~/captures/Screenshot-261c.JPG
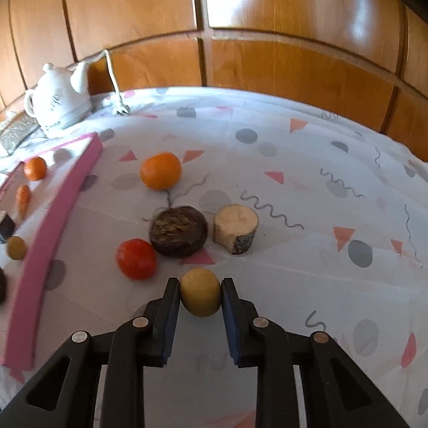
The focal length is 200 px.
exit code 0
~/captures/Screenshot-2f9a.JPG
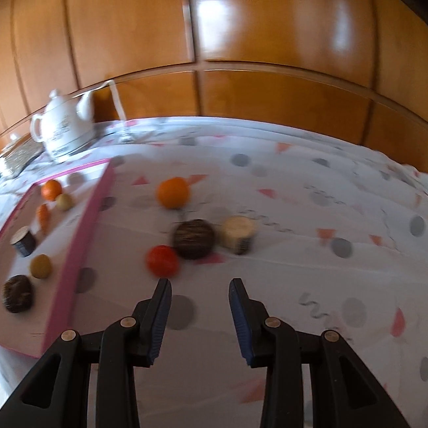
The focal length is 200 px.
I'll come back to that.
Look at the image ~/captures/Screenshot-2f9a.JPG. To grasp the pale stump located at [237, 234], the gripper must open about three centimetres.
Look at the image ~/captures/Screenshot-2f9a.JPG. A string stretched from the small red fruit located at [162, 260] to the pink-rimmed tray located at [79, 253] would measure nine centimetres.
